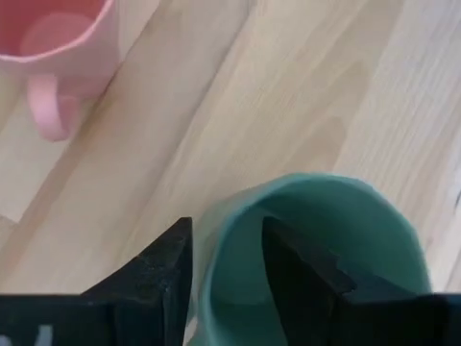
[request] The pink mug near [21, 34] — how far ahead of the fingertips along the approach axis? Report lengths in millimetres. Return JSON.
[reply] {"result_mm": 142}
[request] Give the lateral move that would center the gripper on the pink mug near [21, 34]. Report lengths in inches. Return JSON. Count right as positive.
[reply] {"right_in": -5.4}
